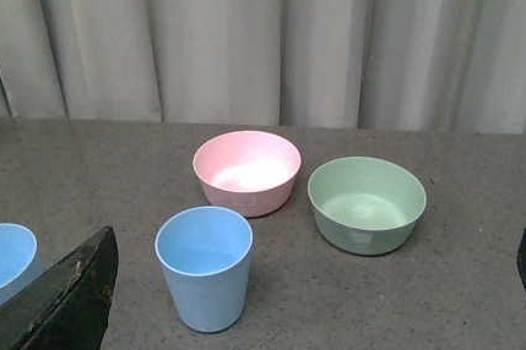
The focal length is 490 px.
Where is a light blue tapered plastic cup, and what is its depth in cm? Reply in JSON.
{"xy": [202, 244], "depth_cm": 42.9}
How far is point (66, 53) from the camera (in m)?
0.68
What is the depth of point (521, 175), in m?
0.60
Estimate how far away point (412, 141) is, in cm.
66.9
